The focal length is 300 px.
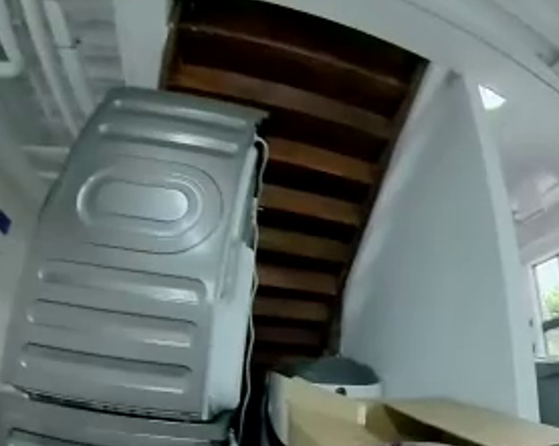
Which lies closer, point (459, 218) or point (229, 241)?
point (229, 241)

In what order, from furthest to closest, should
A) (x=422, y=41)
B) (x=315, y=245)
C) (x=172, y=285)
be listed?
(x=315, y=245)
(x=422, y=41)
(x=172, y=285)

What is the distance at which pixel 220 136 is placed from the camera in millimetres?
895

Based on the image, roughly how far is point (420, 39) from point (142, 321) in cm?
147.5

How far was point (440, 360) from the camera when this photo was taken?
96.7 cm

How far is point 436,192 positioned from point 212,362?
120.3 centimetres

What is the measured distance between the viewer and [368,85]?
153.1cm

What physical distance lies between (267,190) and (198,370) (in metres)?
1.315

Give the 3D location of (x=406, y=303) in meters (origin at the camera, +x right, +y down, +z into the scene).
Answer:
(0.614, 0.387, 1.370)

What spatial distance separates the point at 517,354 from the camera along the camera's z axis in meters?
0.630

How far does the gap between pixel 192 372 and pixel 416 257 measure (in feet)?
3.792

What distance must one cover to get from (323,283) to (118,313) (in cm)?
156.5

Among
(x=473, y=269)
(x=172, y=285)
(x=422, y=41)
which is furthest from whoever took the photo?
(x=422, y=41)

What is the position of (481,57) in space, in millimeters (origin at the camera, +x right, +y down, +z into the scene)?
(854, -837, 1193)

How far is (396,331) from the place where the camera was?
4.581 feet

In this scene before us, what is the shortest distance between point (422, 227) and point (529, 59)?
3.372 ft

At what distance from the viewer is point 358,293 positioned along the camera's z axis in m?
2.112

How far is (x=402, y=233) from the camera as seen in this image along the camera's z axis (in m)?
1.603

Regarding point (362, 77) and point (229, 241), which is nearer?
point (229, 241)

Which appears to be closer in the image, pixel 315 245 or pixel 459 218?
pixel 459 218

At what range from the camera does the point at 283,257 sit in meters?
2.025

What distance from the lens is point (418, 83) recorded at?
4.766ft

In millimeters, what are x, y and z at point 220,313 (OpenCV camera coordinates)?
(-140, 200, 699)
